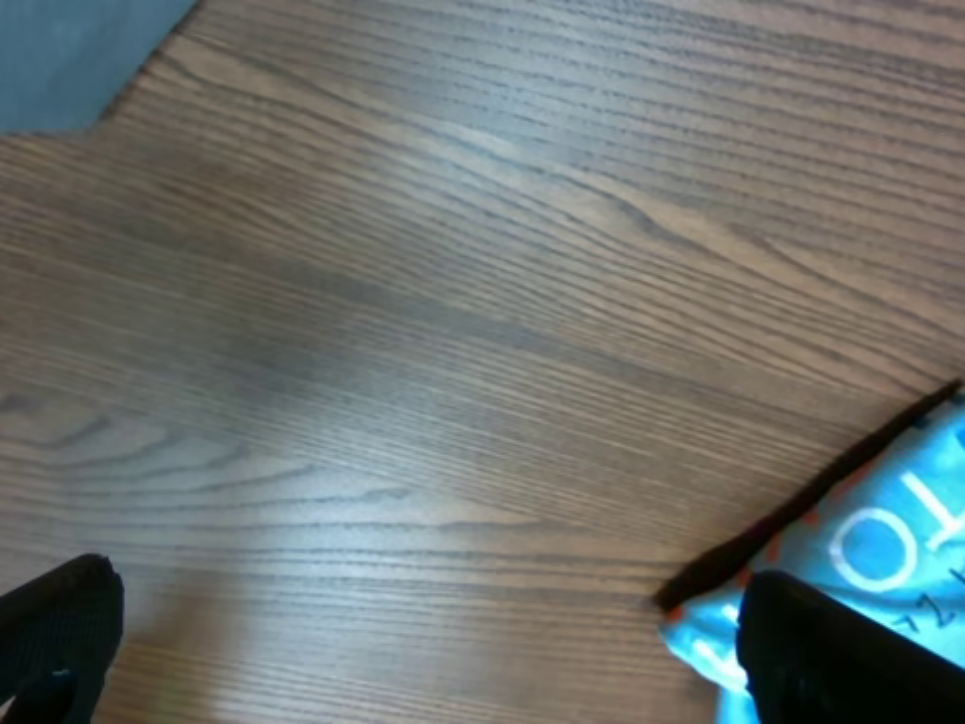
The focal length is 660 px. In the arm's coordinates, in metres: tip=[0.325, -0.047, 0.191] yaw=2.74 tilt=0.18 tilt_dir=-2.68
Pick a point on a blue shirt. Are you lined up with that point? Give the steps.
Blue shirt: at (935, 525)
Spot straight below the gripper: (379, 296)
Error right in the picture: about 0.263 m
Error up in the picture: about -0.109 m
Picture right, in the arm's axes = (cos(yaw), sin(yaw)) = (cos(2.74), sin(2.74)) = (-0.920, 0.391)
Picture up, in the arm's axes = (-sin(yaw), cos(yaw)) = (-0.391, -0.920)
Move = error right * picture right + error up * picture up = 0.263 * (-0.920, 0.391) + (-0.109) * (-0.391, -0.920) = (-0.199, 0.203) m
New position = tip + move = (0.325, -0.047) + (-0.199, 0.203) = (0.126, 0.156) m
Length of the move = sqrt((-0.199)^2 + 0.203^2) = 0.284 m
Lined up (within 0.02 m)? 0.284 >= 0.02, so no
